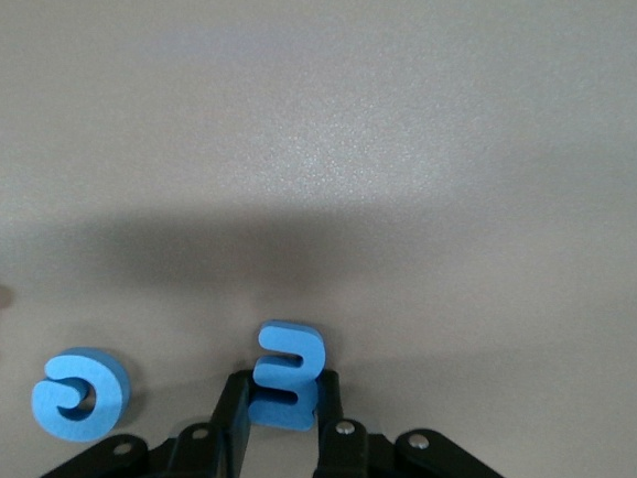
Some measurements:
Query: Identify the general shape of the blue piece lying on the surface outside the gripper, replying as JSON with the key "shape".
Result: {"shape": "curled, rounded spiral-like form"}
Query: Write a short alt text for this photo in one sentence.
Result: A black gripper holds a blue S-shaped piece above a plain grey surface, with another curved blue piece lying to the left.
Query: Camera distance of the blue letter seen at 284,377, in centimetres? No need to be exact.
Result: 15
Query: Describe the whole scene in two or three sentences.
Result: A black robotic gripper reaches in from the bottom of the view, with a blue, letter-like piece between its fingers. Another curved blue piece rests on the smooth grey surface to the left. The rest of the surface is mostly empty, with soft shadows and a patch of reflected light.
